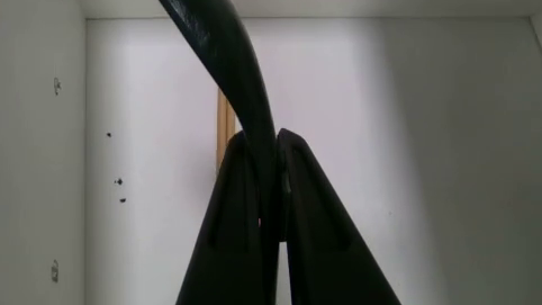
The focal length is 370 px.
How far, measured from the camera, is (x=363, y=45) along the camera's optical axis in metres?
0.314

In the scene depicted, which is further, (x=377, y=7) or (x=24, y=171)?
(x=377, y=7)

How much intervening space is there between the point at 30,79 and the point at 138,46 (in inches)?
5.06

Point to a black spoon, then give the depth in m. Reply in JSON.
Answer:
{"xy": [204, 27], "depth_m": 0.089}

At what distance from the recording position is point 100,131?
253 millimetres

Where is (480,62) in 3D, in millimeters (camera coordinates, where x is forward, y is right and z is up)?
(327, 178, 77)

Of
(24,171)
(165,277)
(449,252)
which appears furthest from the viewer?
(449,252)

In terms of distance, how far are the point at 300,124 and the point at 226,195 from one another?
19.4cm

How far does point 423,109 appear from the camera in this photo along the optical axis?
30.7 centimetres

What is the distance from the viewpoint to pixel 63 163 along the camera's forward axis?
196mm

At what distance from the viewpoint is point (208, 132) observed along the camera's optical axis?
0.267 m

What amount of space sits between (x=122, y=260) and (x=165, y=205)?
0.148 ft

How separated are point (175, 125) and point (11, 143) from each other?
5.32 inches

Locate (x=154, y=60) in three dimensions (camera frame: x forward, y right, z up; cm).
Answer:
(27.5, -9.0, 7.1)

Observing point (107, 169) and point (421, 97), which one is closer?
point (107, 169)

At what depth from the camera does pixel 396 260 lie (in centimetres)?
26.7

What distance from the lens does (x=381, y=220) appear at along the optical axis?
274mm

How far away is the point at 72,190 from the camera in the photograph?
210mm
